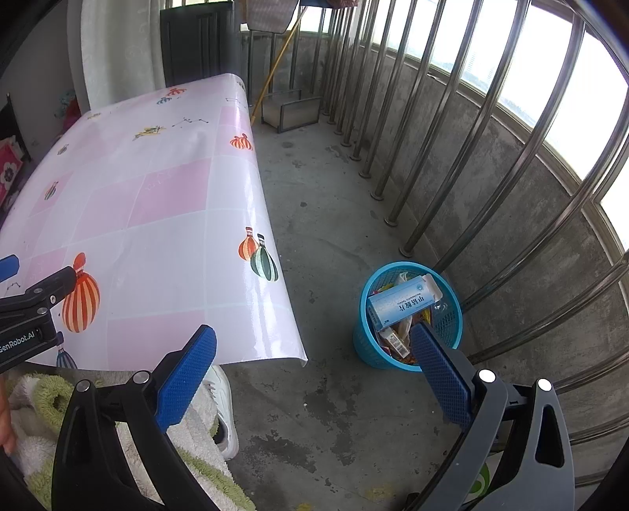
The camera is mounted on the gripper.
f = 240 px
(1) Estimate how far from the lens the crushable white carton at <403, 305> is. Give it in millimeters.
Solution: about 475 millimeters
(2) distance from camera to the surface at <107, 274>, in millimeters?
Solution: about 170 millimeters
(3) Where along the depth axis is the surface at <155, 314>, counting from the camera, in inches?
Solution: about 6.3 inches
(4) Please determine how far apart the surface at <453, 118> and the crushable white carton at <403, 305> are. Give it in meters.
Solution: about 0.609 meters
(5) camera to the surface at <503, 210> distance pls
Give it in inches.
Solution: about 19.7 inches
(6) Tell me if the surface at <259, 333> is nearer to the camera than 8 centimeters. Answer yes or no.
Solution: no
